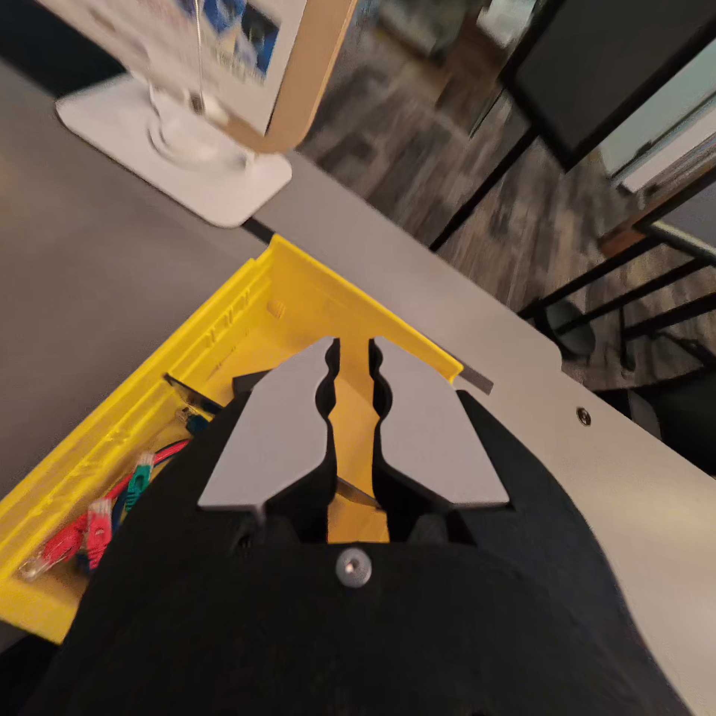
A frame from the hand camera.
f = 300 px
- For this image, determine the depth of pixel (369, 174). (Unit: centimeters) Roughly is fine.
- About 165 cm.
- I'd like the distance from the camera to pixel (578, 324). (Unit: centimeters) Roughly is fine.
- I'd estimate 164 cm.
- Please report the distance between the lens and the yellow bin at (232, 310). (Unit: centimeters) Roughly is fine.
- It's 25 cm away.
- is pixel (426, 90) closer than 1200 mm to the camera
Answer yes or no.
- No
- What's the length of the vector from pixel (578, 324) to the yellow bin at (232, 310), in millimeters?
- Just about 1913 mm.
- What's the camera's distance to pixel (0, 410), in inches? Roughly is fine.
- It's roughly 9 in from the lens.
